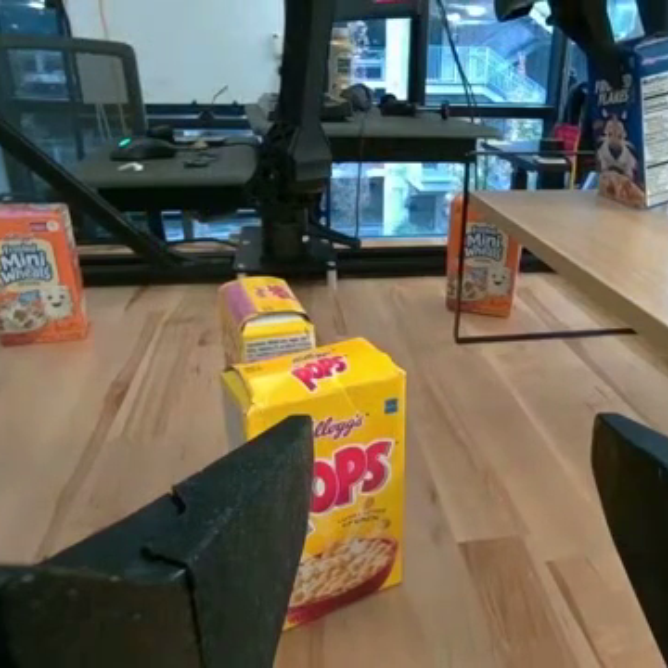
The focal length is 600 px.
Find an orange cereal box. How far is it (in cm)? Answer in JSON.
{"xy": [23, 232], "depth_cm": 52.1}
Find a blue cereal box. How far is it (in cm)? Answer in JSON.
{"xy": [637, 123], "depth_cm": 45.0}
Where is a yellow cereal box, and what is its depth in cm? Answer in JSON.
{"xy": [336, 383], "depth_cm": 25.3}
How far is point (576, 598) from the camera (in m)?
0.307
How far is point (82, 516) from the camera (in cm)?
35.2
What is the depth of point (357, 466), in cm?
26.9
